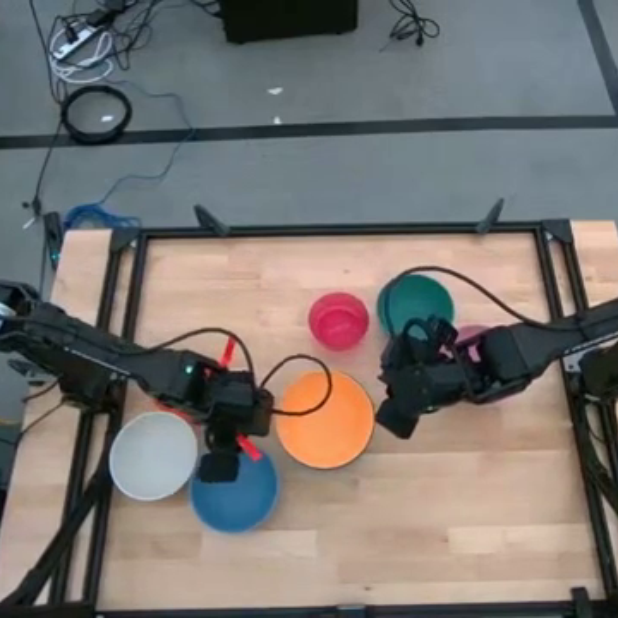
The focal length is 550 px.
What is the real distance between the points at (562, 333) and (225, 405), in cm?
45.5
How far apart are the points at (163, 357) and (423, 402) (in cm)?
34.8
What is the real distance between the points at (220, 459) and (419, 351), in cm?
35.4
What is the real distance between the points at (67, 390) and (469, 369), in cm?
64.3
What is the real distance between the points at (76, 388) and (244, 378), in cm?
26.8
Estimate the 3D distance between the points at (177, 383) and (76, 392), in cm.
26.2
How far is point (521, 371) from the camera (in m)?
0.634
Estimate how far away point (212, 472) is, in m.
0.835
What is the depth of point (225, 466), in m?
0.836
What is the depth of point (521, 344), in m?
0.648
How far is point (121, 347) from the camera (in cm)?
71.0
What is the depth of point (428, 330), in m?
0.803
